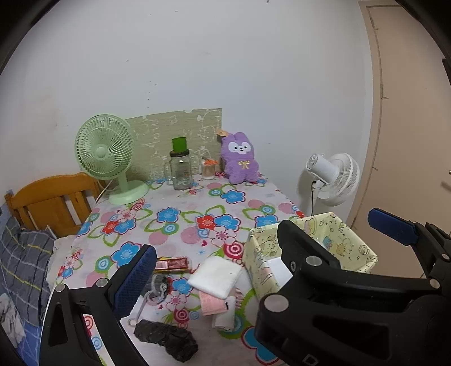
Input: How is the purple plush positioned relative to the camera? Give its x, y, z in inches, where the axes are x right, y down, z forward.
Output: (1.5, -7.3, 26.0)
